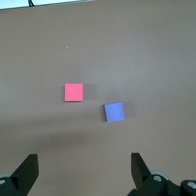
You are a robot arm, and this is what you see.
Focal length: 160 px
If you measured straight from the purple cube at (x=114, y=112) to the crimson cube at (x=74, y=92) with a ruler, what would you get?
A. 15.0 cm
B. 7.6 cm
A.
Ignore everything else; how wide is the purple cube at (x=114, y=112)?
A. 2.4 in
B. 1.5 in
A.
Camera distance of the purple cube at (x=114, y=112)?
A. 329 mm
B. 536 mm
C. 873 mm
B.
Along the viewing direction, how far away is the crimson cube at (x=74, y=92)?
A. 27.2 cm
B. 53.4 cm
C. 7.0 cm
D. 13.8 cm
B.
